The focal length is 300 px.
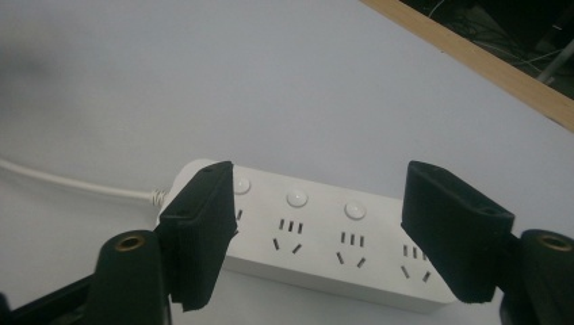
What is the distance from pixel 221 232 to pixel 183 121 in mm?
228

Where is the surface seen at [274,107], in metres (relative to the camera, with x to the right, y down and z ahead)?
(-0.013, -0.057, 0.310)

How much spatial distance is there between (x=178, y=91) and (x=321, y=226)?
21.4 centimetres

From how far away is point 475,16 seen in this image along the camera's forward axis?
74.87 inches

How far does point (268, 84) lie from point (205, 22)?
0.15 meters

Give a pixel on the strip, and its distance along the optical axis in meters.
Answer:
(318, 237), 0.196 meters

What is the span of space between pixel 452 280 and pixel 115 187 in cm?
24.5

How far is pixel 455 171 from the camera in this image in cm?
28.3

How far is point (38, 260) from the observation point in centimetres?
20.2

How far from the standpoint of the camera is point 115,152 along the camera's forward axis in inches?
10.23

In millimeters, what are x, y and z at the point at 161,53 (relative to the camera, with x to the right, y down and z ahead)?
(-148, -129, 347)

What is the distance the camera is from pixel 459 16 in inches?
76.14

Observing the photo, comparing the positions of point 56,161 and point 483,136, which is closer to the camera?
point 56,161

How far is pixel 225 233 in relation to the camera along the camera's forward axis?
0.09 m

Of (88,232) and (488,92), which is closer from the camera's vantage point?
(88,232)

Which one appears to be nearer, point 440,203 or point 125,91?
point 440,203

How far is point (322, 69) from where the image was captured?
0.36 m

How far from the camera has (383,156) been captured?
0.934ft
